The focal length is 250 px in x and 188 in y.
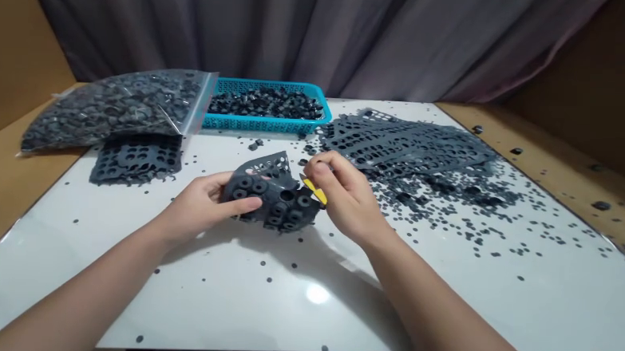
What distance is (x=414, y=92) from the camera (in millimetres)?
704

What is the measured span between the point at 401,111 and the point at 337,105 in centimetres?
16.3

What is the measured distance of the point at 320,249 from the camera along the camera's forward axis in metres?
0.36

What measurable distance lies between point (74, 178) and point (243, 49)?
0.48m

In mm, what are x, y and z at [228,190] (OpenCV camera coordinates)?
(-90, 23, 267)

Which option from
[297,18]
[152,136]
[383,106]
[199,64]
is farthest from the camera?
[383,106]

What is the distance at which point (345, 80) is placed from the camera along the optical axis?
0.61m

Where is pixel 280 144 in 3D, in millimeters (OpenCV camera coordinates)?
(-62, -79, 480)

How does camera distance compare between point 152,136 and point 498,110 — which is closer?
point 152,136

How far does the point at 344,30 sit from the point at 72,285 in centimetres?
64.1

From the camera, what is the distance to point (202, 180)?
256 millimetres

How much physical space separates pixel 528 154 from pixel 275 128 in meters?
0.51

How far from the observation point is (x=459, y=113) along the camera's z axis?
71.1cm

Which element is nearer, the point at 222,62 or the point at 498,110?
the point at 222,62

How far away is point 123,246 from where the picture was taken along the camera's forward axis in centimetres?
22.2

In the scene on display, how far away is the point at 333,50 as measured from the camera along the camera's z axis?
0.51 metres

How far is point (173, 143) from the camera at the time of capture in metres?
0.39

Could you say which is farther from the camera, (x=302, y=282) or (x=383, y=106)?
(x=383, y=106)

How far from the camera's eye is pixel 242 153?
17.51 inches

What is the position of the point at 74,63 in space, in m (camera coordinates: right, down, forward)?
(-0.551, -0.338, 0.422)

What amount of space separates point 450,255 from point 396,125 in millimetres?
339

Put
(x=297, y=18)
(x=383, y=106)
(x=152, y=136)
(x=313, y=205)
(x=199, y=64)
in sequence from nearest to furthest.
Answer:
1. (x=313, y=205)
2. (x=152, y=136)
3. (x=297, y=18)
4. (x=199, y=64)
5. (x=383, y=106)

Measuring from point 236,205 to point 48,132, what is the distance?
350mm
